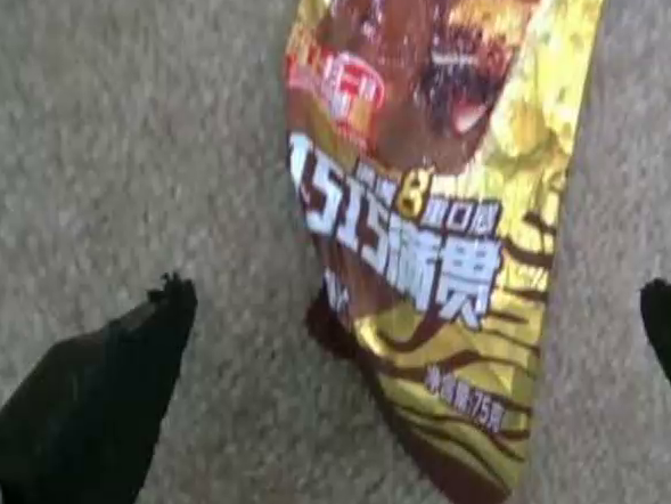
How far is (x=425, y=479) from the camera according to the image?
11.3cm

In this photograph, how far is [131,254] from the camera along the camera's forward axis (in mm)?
121

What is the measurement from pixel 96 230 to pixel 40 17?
0.04 m

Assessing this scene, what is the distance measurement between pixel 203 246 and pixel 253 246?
1.1cm

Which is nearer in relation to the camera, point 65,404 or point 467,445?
point 65,404

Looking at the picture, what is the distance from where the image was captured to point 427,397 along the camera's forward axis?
4.44 inches

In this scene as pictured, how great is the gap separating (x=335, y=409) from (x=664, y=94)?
0.319 ft

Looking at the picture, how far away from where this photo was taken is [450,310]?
0.378 feet

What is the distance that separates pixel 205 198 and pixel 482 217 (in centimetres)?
6.0

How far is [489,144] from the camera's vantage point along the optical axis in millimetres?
121

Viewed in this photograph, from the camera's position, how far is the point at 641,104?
13.0cm

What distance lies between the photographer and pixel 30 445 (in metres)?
0.07

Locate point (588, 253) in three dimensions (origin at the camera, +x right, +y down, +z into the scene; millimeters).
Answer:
(58, 0, 123)

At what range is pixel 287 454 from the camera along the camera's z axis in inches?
4.45

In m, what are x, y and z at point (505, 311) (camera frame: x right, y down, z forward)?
(0.036, 0.010, 0.115)

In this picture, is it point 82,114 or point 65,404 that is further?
point 82,114
